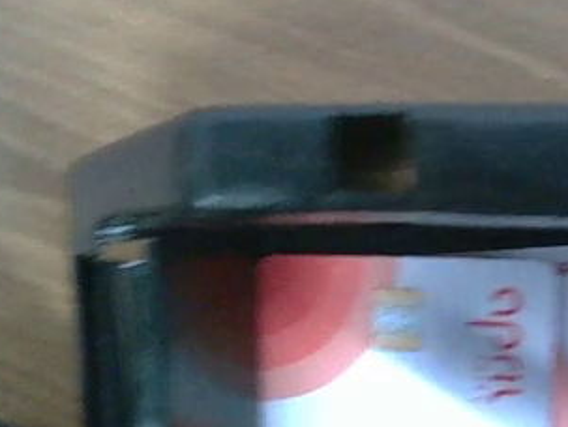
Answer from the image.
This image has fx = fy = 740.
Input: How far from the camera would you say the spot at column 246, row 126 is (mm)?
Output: That's 68 mm.
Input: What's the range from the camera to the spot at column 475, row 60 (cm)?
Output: The spot at column 475, row 60 sits about 13.8 cm away.
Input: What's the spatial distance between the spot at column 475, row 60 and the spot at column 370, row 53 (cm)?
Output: It's about 2.0 cm.
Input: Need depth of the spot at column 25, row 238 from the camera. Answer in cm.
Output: Roughly 16.0 cm.
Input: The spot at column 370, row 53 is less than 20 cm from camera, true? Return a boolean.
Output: True
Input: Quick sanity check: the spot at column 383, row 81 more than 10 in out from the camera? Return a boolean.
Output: False
